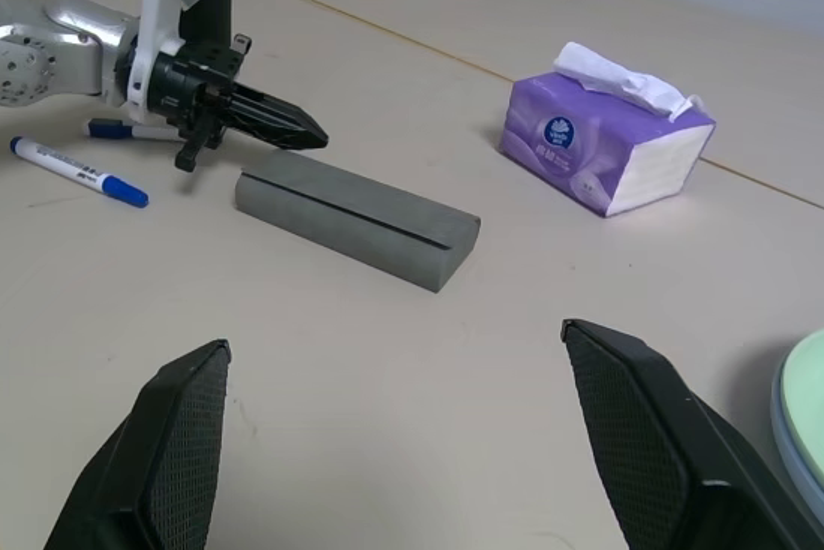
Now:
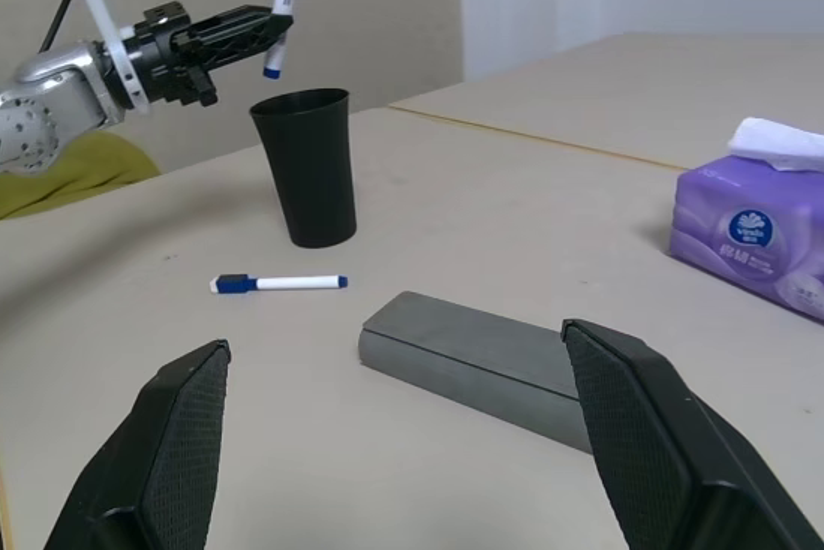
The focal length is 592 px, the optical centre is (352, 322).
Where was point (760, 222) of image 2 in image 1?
[566, 128]
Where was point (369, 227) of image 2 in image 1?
hidden
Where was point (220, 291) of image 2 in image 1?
[93, 135]
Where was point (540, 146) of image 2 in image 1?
[406, 45]
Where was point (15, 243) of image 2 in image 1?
out of view
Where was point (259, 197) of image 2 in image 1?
hidden
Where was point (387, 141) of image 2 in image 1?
[262, 15]
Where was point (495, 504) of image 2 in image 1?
[344, 314]
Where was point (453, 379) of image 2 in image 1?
[317, 222]
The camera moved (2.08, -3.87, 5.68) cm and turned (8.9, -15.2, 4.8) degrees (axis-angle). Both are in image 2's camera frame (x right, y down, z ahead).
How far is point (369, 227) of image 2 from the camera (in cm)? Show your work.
In image 1: hidden, so can't triangulate
Estimated depth ≈ 54.0 cm
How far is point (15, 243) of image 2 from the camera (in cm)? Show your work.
In image 1: out of view, so can't triangulate
Estimated depth ≈ 63.0 cm
